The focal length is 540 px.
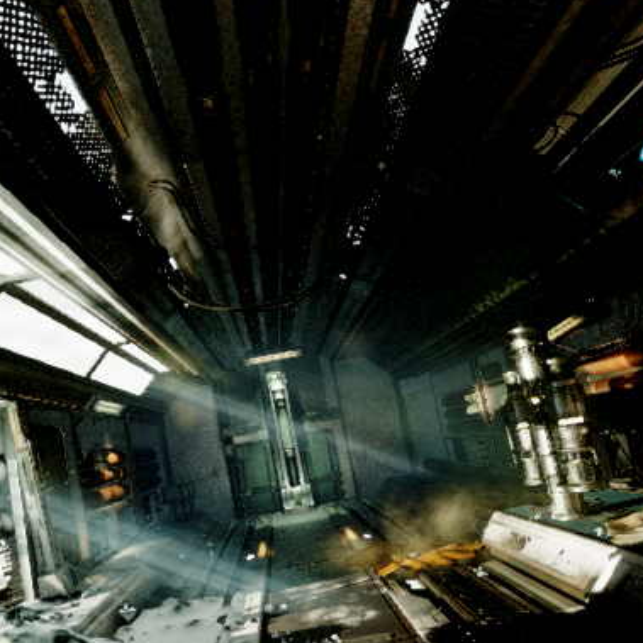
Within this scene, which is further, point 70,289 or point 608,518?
point 608,518

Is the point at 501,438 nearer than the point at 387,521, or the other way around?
the point at 387,521

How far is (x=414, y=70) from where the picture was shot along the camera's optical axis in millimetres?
4465

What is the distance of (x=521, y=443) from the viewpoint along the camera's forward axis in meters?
7.51

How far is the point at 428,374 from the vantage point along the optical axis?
1636 centimetres

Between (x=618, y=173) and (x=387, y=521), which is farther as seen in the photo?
(x=387, y=521)

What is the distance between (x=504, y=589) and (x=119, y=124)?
585 cm

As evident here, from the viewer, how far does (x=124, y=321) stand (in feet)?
24.8

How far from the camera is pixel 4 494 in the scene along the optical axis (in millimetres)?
6837

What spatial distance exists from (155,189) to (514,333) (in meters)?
4.68

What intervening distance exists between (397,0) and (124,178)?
8.47 feet

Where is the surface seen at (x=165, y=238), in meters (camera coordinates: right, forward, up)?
(-1.86, 6.40, 0.96)

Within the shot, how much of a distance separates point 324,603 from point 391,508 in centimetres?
683

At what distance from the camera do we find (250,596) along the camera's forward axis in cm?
674

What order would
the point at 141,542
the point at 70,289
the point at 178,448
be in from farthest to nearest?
1. the point at 178,448
2. the point at 141,542
3. the point at 70,289

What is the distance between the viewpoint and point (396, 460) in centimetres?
1571

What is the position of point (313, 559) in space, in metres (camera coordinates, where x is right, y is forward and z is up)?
(-0.15, 8.58, -3.93)

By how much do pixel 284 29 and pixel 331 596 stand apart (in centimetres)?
592

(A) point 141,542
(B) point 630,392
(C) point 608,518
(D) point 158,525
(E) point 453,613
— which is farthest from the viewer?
(D) point 158,525

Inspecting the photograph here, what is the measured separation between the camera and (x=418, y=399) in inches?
636

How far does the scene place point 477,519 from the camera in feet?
27.3

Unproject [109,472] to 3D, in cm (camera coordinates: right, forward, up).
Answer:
(-415, 995, -296)

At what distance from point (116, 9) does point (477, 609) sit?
229 inches
